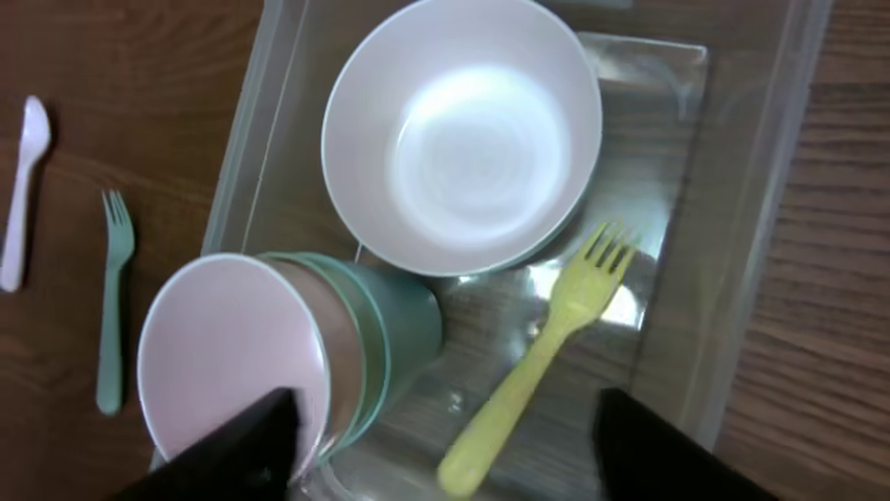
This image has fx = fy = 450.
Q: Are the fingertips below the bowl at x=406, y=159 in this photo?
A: Yes.
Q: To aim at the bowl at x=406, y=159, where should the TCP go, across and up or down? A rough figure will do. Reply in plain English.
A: The offset is 17 mm left and 22 mm up.
